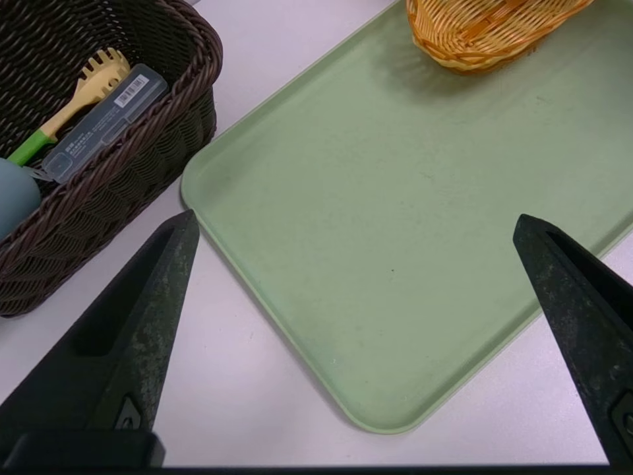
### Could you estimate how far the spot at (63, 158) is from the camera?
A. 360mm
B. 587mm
A.

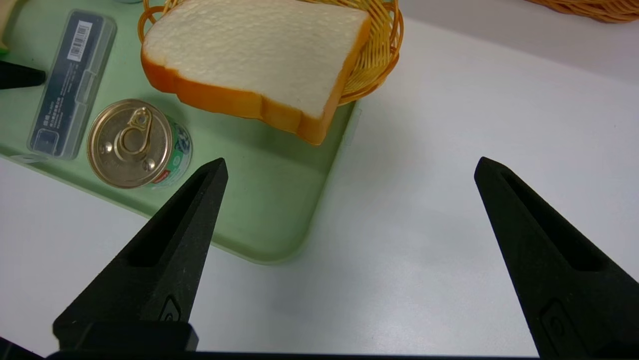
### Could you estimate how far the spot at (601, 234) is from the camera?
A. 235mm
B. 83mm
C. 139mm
A.

